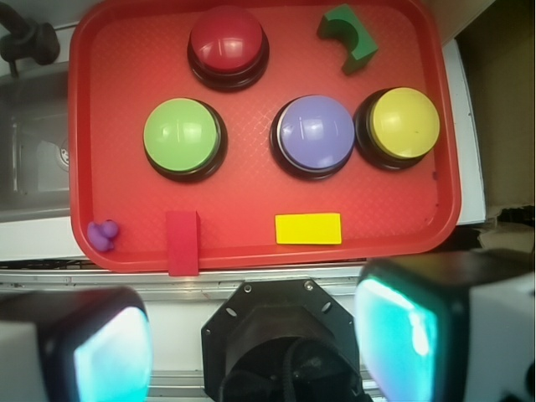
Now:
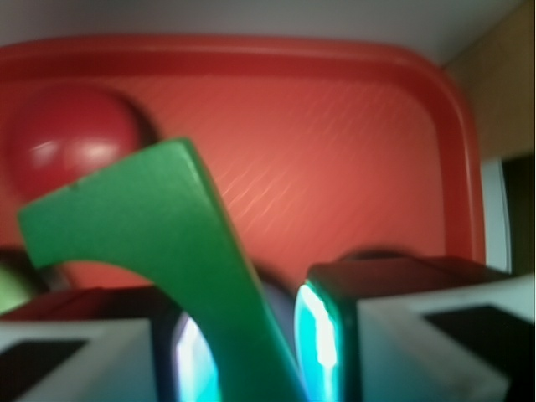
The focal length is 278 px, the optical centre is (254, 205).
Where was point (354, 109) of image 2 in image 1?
[367, 21]
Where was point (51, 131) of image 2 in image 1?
[223, 31]
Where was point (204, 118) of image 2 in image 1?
[286, 30]
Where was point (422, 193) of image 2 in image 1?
[410, 65]
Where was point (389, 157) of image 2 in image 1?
[389, 45]
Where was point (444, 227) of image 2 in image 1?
[424, 83]
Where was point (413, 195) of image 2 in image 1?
[404, 66]
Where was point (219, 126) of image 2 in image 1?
[295, 34]
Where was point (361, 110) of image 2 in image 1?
[371, 21]
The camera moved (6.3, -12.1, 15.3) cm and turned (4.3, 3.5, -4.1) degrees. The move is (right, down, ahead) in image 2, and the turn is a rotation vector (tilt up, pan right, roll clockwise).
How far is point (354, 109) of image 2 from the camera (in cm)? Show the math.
Same point in image 1: (367, 21)
Lens distortion: too large to triangulate
Estimated depth ≈ 18.1 cm
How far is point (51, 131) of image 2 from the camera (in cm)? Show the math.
Same point in image 1: (223, 31)
Lens distortion: too large to triangulate
Estimated depth ≈ 12.8 cm
